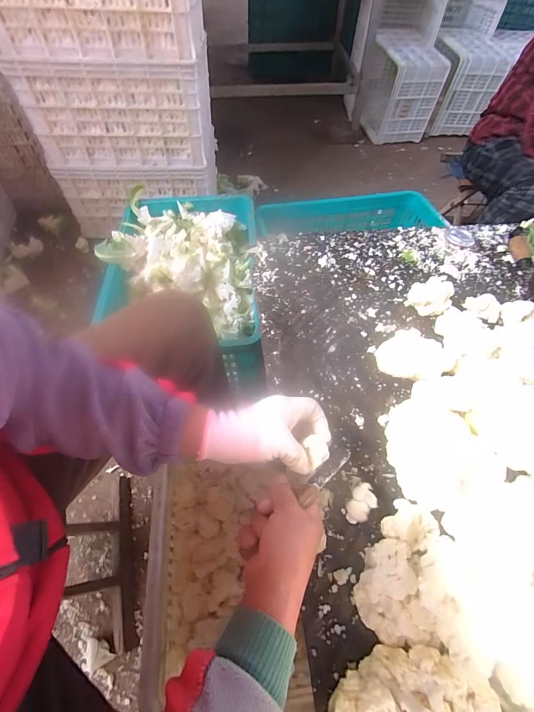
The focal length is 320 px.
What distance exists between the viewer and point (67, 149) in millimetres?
1004

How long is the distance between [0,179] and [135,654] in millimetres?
1577

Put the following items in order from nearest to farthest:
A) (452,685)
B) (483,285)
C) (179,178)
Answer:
(452,685)
(483,285)
(179,178)

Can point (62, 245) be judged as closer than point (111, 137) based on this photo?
No

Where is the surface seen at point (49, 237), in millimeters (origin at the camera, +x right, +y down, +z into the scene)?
(-839, -457, 1246)

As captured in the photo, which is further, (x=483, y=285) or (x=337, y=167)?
(x=337, y=167)

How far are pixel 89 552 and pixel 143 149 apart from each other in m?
1.110

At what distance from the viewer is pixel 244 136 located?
1749 mm

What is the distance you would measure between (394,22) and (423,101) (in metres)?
0.539

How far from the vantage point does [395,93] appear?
1682mm

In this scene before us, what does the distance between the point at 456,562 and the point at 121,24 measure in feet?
4.114

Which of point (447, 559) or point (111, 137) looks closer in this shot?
point (447, 559)

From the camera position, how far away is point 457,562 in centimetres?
32.9

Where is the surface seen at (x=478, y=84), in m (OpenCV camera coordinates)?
(1.172, -1.502, 1.790)

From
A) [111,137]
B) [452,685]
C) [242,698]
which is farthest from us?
[111,137]

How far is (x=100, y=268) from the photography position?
1.173 meters

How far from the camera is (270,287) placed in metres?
0.621

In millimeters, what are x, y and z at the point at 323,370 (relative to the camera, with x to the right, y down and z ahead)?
(91, 22, 515)

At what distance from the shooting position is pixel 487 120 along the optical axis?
103.9cm

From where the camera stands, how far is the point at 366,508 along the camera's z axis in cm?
37.8

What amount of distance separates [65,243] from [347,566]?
1.394 meters

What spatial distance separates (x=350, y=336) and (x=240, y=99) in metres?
1.787

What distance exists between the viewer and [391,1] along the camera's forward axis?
5.603 ft
